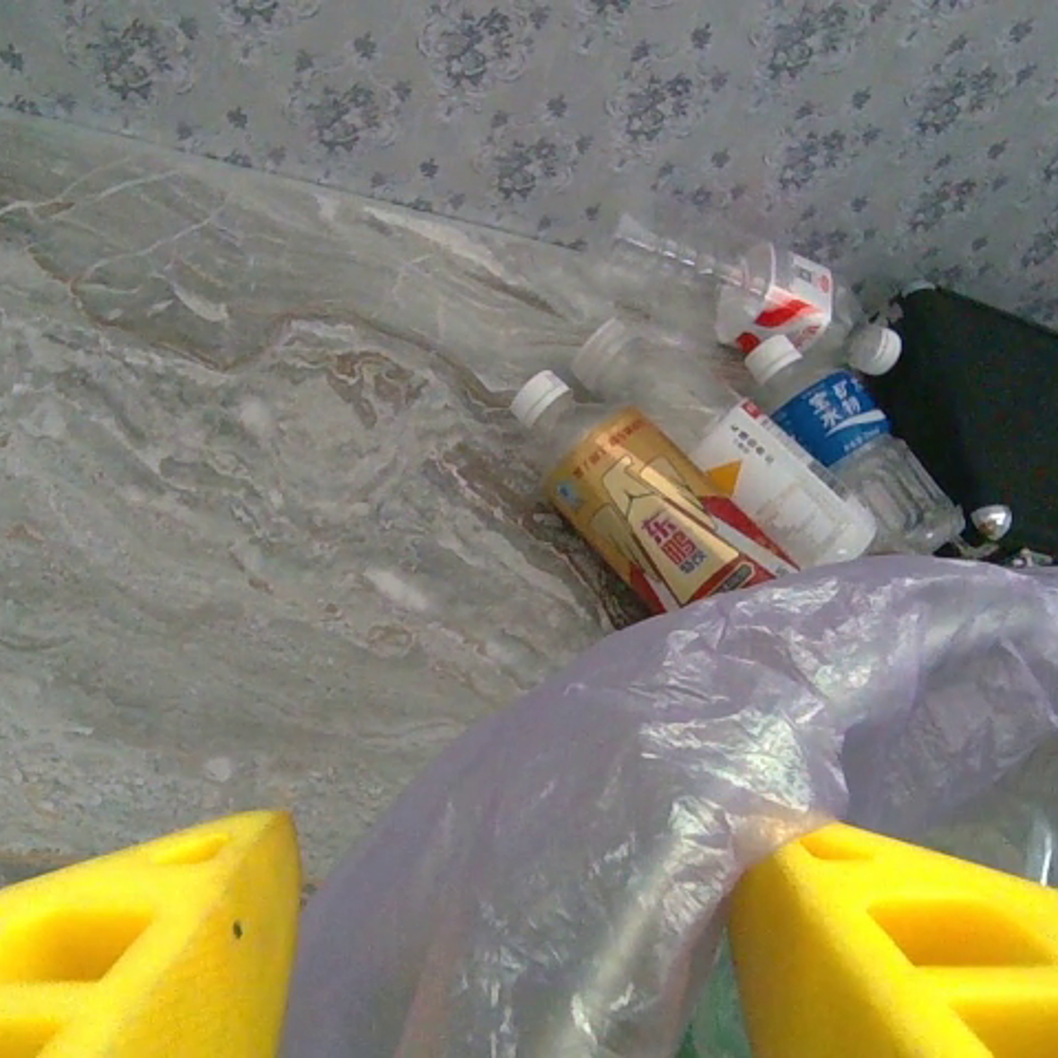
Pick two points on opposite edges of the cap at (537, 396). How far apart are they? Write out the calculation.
Physical size ≈ 2.9 cm
Opposite edges: (517, 418), (557, 377)
Size in pixels = √((557 − 517)² + (418 − 377)²) = 57 px
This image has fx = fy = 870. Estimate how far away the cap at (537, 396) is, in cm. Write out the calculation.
Depth = focal length × physical size ÷ size in pixels = 870 × 2.9 ÷ 57 = 44.3 cm
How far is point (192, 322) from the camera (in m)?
0.436
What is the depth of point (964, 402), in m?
0.556
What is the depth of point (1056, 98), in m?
0.531
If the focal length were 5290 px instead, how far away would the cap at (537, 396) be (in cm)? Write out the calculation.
Depth = focal length × physical size ÷ size in pixels = 5290 × 2.9 ÷ 57 = 269.1 cm
